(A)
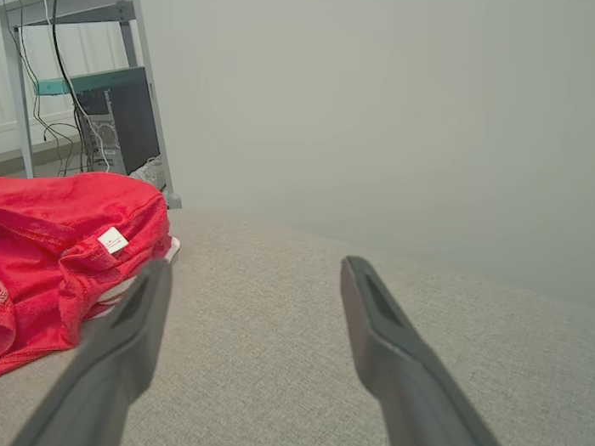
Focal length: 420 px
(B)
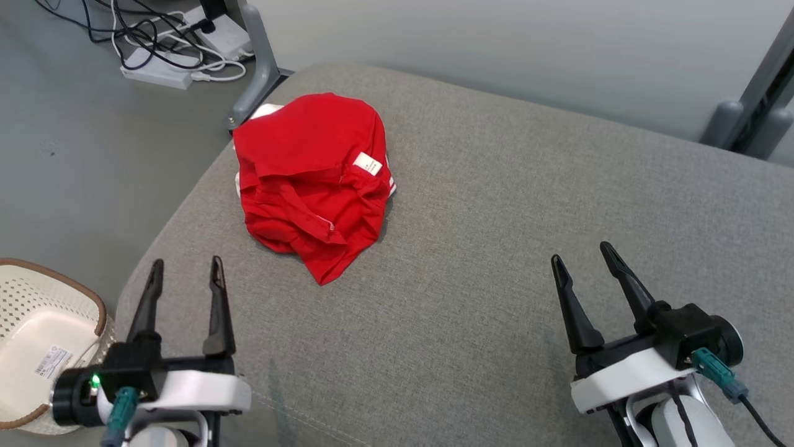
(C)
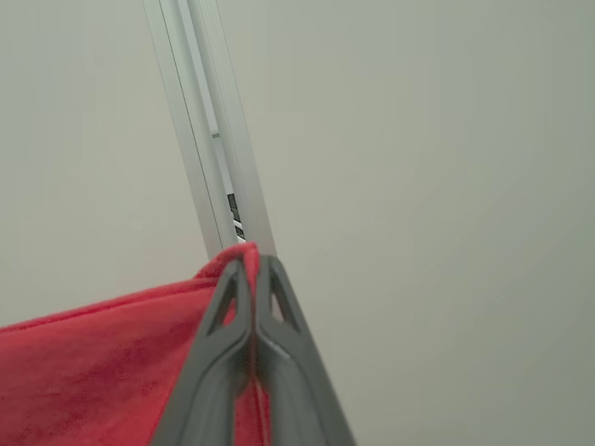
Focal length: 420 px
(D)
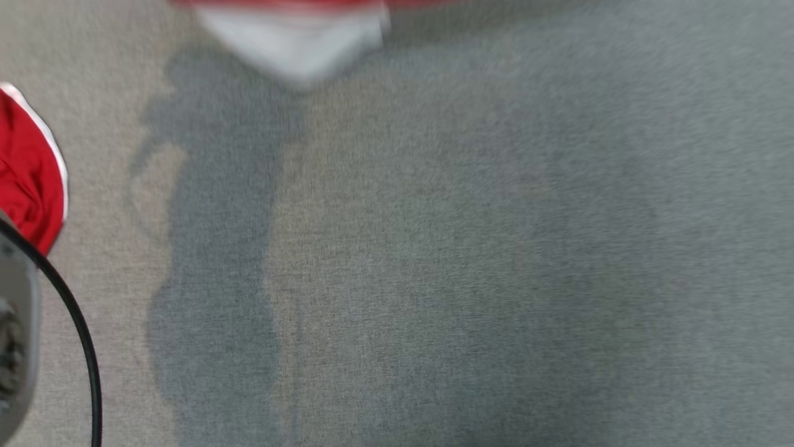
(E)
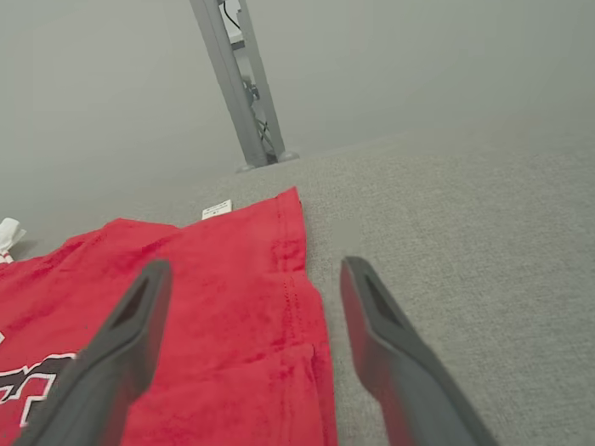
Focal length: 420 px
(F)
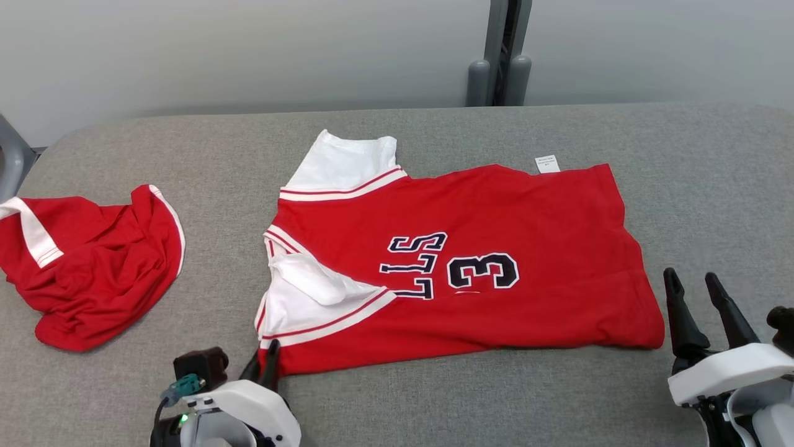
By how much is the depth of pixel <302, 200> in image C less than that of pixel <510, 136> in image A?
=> 4.5 inches
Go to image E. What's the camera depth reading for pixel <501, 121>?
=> 14.4 inches
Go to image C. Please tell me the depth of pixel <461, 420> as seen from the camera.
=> 17.0 inches
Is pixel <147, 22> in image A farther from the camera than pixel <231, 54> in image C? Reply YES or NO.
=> YES
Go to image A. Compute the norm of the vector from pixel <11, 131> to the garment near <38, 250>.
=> 91.6 inches
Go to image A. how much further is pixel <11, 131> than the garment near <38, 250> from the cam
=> 71.4 inches
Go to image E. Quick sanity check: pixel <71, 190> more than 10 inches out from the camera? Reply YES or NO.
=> YES
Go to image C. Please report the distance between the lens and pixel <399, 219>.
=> 17.1 inches
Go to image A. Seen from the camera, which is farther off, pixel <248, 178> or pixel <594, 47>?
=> pixel <248, 178>
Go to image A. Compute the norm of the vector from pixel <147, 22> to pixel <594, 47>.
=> 29.4 inches
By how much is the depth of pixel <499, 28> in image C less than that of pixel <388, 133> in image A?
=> 9.8 inches
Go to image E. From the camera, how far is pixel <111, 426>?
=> 2.7 inches
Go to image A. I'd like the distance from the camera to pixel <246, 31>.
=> 28.2 inches
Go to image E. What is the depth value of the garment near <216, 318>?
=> 8.7 inches
